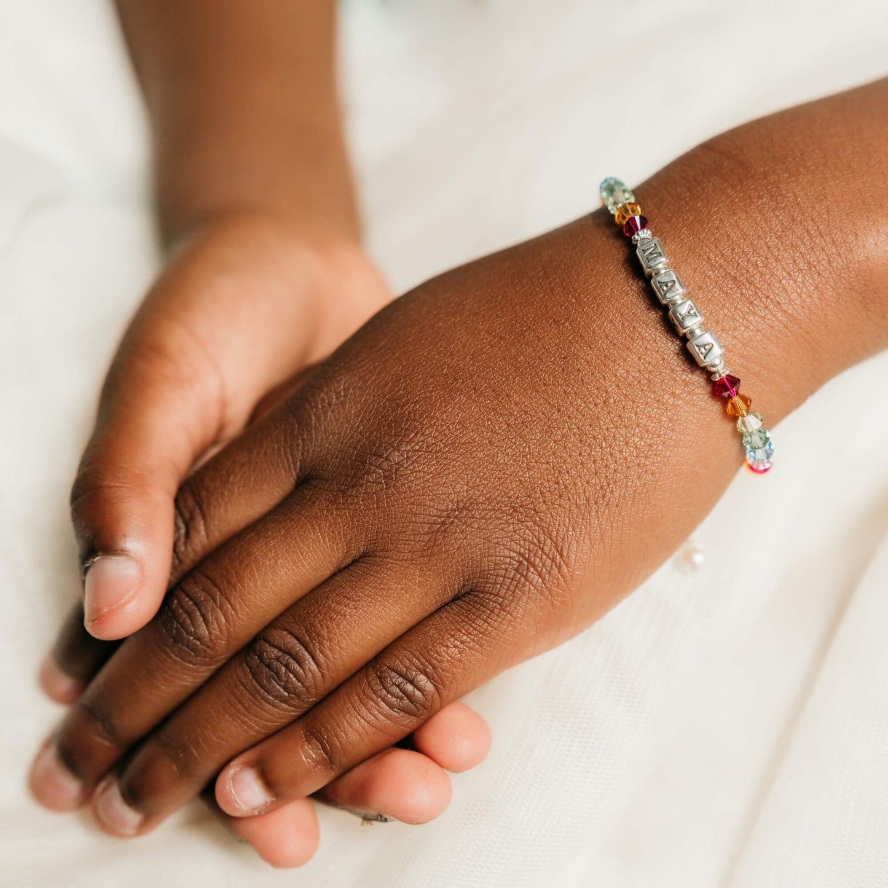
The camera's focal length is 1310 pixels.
> How far does the camera sit from the beaded bracelet located at (689, 321)? Give it in inches.
Roughly 7.1 in.
> Compare the depth of the surface at (247, 19) and the surface at (795, 284); which is closer to the camera?
The surface at (795, 284).
> The surface at (367, 456): more than 3.1 in from the lens or not? Return a boolean.
True
> What depth does the camera see the surface at (3, 454) at? Give it in inches.
Roughly 8.2 in.
